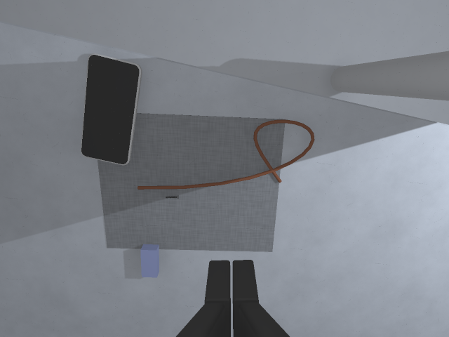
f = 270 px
What is the distance that the fingertips are from the block? Reply in plain English.
Distance from the fingertips to the block: 14.4 inches.
What is the distance that the fingertips are from the phone? Reply in plain English.
Distance from the fingertips to the phone: 13.3 inches.
What is the distance that the fingertips are from the spot at 247,197? Reply in plain English.
Distance from the fingertips to the spot at 247,197: 12.3 inches.
What is the distance that the fingertips are from the spot at 399,192? Reply in plain English.
Distance from the fingertips to the spot at 399,192: 16.3 inches.
